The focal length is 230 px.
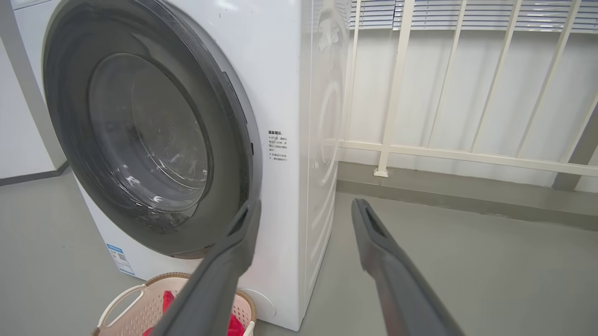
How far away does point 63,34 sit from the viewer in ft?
1.156

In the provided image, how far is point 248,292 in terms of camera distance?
491 mm

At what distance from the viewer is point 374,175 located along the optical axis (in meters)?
1.102

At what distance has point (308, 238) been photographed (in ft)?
1.498

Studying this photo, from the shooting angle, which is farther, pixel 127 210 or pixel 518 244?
pixel 518 244

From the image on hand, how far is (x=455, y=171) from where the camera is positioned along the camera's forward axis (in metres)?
1.120

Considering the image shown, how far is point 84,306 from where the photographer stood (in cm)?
58.8

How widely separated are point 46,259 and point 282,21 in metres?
1.081

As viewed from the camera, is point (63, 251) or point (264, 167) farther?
point (63, 251)

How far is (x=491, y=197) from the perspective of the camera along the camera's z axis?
946 millimetres

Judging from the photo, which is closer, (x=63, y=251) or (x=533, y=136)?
(x=63, y=251)

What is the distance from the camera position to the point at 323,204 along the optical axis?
0.574 m

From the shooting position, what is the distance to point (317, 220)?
538 millimetres

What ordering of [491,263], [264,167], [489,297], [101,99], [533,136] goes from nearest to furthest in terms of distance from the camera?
[264,167] < [101,99] < [489,297] < [491,263] < [533,136]

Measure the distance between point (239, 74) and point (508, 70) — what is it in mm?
1150

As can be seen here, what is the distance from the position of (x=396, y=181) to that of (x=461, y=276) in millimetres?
494

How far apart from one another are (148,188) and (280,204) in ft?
1.095

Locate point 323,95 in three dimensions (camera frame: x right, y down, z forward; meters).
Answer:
(0.052, -0.129, 0.413)

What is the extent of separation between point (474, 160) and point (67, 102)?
4.430 ft

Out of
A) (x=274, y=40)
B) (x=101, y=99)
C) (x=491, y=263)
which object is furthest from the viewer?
(x=491, y=263)

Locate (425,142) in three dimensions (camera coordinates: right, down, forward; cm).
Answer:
(62.6, -11.7, 107.7)

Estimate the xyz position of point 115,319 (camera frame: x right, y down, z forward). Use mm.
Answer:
(-357, 307, 439)

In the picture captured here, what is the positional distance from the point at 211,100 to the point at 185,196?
0.274 m
